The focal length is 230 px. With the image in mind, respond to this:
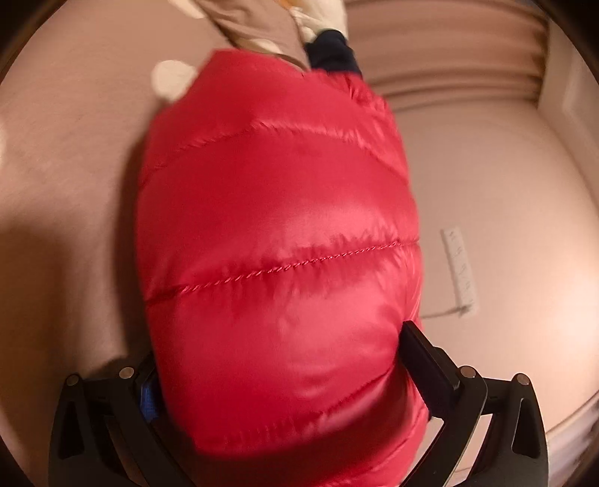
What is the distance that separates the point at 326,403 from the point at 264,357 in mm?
31

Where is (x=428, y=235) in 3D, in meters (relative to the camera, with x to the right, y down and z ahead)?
(0.605, -0.098, 0.947)

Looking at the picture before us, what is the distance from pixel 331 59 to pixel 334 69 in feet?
0.080

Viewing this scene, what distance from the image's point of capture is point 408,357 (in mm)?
93

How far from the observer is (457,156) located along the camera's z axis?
0.953m

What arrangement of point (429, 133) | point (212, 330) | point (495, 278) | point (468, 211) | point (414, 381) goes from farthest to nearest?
point (429, 133) > point (468, 211) > point (495, 278) > point (414, 381) > point (212, 330)

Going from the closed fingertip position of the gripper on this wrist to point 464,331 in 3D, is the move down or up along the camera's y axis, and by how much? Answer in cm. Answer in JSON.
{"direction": "down", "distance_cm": 29.3}

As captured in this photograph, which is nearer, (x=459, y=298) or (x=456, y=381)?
(x=456, y=381)

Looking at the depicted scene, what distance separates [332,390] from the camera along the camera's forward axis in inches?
2.77

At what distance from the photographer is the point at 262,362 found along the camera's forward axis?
61mm

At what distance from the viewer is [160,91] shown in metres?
0.105

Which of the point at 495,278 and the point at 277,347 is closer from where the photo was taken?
the point at 277,347

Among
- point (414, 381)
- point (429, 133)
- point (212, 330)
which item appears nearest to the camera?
point (212, 330)

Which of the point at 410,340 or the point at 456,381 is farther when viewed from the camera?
the point at 410,340

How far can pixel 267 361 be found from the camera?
0.061 meters

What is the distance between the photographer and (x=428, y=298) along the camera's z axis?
0.886m

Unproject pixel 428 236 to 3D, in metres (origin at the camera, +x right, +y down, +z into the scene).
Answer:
(0.603, -0.095, 0.947)

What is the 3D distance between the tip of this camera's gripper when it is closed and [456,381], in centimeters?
9.1

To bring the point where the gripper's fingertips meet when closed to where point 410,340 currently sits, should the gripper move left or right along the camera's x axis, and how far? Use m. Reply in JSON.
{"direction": "right", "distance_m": 0.052}

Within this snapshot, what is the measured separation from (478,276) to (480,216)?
0.972 feet

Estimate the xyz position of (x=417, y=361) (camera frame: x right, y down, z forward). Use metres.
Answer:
(0.053, 0.047, 0.085)

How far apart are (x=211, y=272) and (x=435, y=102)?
66.08 inches

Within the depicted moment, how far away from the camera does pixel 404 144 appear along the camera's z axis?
110.6 cm

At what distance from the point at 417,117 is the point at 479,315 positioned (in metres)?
1.187

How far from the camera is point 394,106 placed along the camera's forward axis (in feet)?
3.721

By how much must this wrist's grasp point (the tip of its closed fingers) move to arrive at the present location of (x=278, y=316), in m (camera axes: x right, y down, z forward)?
(-0.006, -0.018, -0.067)

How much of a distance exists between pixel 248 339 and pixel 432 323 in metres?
1.027
